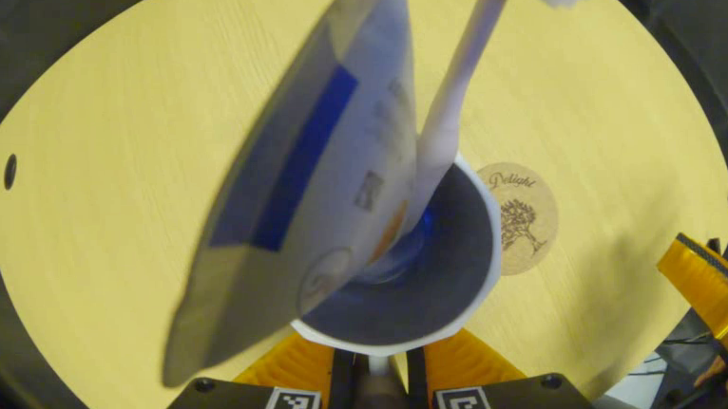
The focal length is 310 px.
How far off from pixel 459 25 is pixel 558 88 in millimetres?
121

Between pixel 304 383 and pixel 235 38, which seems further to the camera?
pixel 235 38

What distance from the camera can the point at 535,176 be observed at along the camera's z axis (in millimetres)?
218

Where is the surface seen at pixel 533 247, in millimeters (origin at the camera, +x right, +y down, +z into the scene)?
(133, 41, 211)

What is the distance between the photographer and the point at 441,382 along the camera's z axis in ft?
0.266

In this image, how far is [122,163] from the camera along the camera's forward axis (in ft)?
0.694

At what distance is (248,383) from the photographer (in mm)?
74

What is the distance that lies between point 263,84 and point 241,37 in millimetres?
73

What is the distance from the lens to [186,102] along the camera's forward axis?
0.722 feet

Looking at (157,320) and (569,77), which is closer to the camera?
(157,320)

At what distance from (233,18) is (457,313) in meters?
0.333

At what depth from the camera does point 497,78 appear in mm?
230

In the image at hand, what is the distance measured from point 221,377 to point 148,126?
0.246 m

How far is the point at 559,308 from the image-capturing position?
0.206 m

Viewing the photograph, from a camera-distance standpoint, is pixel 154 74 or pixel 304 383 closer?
pixel 304 383

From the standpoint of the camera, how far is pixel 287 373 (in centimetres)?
8.9

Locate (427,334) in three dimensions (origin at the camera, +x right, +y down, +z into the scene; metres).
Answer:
(0.022, 0.054, 0.099)
